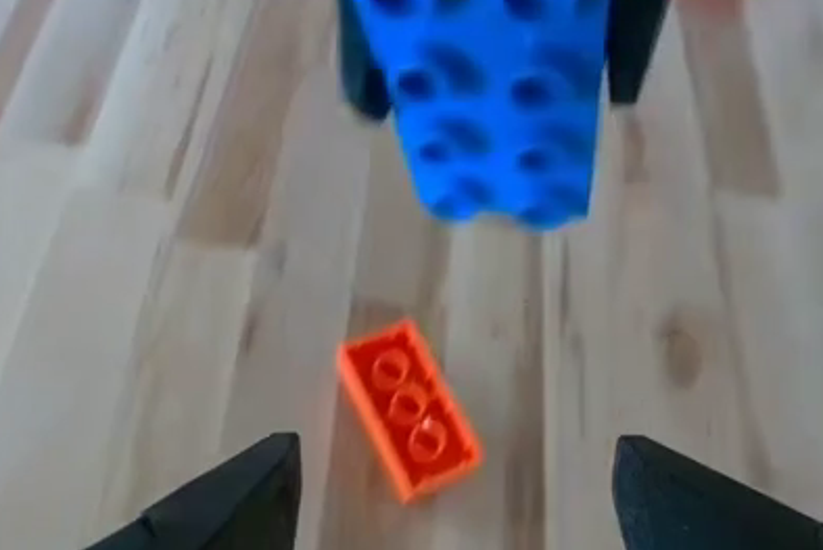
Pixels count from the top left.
What is the distance between the camera and the orange block at <418, 429> in centimetres?
Its depth is about 25.8 centimeters.
If you measured the orange block at <418, 429> with a tape, what would you get along its longest side in centimetres?
6.5 centimeters or so.
is the orange block at <418, 429> over 2 centimeters wide
Answer yes or no.
yes
